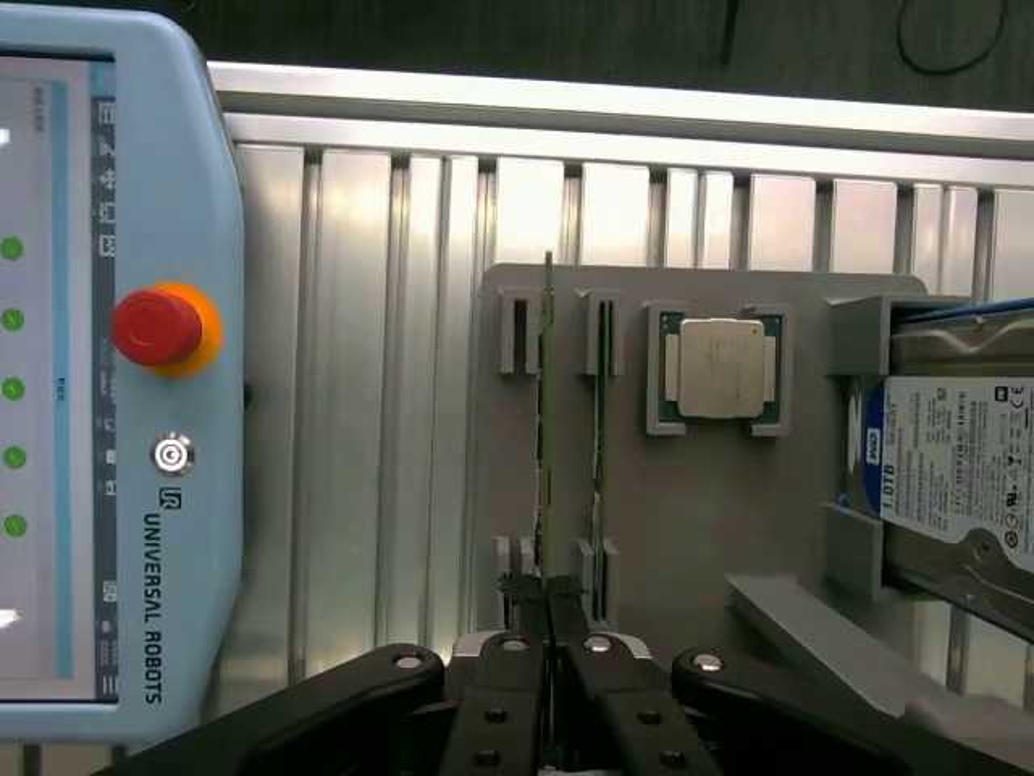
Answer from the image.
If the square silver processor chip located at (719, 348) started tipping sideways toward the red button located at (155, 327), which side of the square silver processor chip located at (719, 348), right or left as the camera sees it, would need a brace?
left
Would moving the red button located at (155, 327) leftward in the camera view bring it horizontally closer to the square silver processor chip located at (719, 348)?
no
